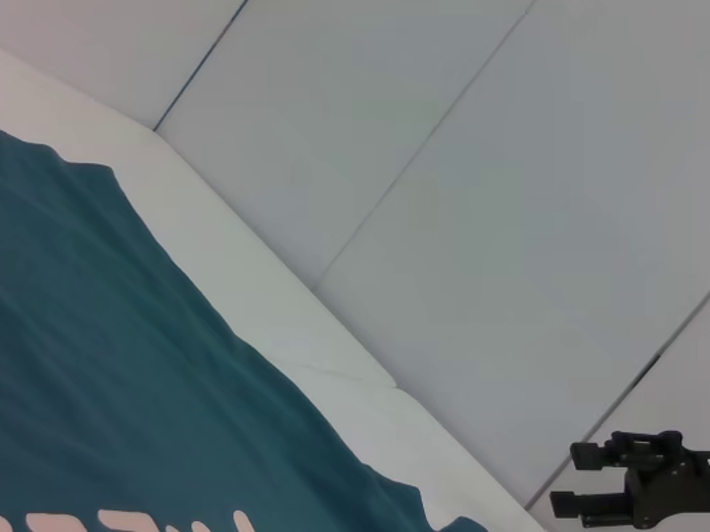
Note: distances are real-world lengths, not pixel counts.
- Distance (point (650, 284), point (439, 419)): 27.5 cm
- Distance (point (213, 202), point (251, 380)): 51.8 cm
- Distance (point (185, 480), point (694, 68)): 68.9 cm
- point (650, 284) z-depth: 85.8 cm
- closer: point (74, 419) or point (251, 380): Point (74, 419)
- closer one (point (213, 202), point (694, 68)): Point (694, 68)
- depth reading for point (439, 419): 94.8 cm
